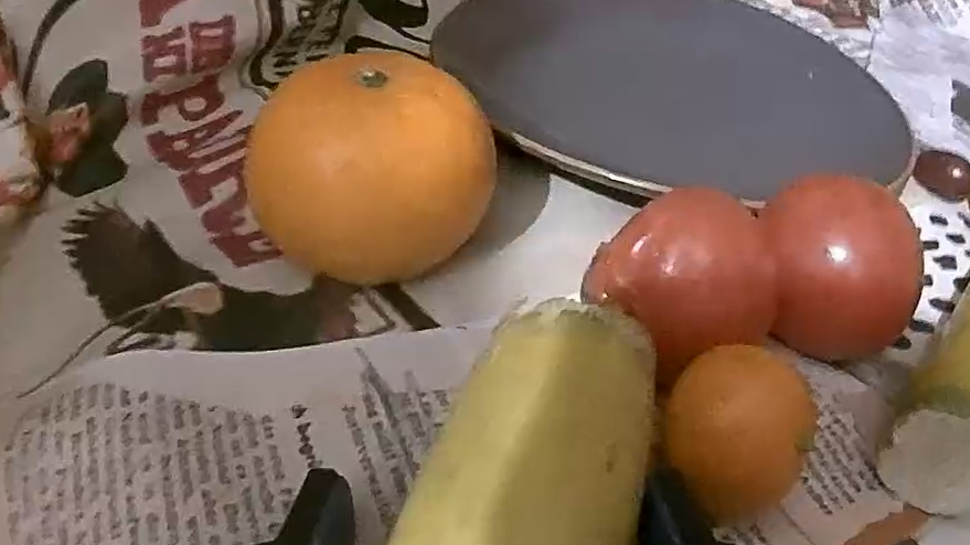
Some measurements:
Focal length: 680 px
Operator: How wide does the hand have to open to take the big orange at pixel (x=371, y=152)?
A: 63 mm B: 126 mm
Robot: A
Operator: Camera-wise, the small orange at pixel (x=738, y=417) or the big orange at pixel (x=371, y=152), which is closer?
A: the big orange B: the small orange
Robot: B
